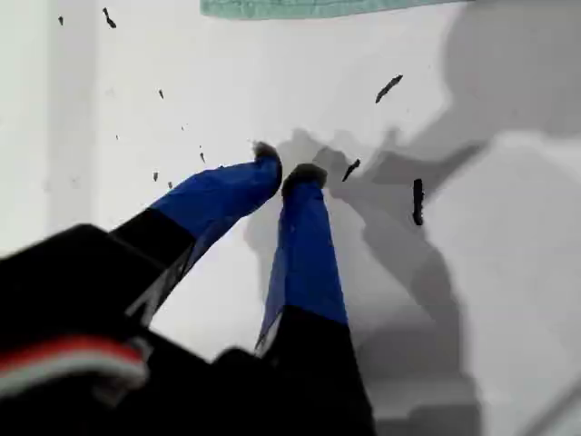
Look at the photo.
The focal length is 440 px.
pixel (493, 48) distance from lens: 5.4 inches
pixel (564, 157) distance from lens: 5.4 inches
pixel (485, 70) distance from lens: 5.5 inches
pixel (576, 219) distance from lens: 5.5 inches
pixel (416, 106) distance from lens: 6.0 inches
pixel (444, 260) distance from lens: 6.5 inches
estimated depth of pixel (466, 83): 5.7 inches
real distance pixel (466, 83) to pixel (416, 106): 0.7 inches
